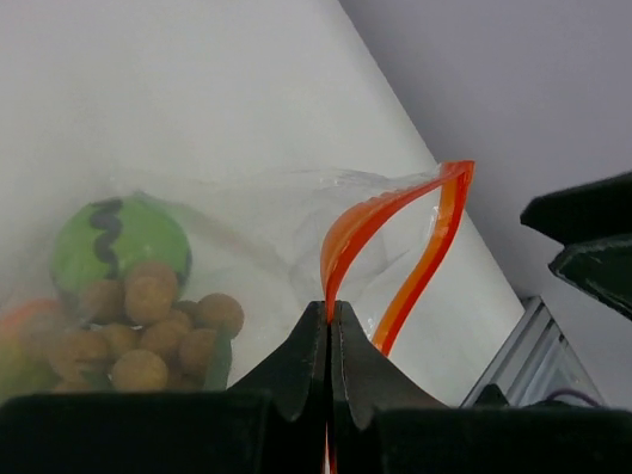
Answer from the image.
Which is closer: pixel 40,158, pixel 505,263?
Answer:
Pixel 40,158
does pixel 202,282 exceed 600mm in distance from the camera
Answer:
No
Is pixel 606,49 or pixel 525,311 the nearer one?
Answer:
Pixel 606,49
For the log: distance between pixel 108,245 and pixel 505,263, in millimetres? Roughly is fine.
Answer:
573mm
Checking: how far is pixel 606,49 from pixel 202,282, in millimetres? Roughly is fine.
Answer:
519mm
Which is nearer to us in this shot, pixel 108,245 or pixel 588,325?
Answer:
Pixel 108,245
Pixel 588,325 from pixel 40,158, distance, in millimetres? Roughly is fine.
Answer:
714mm
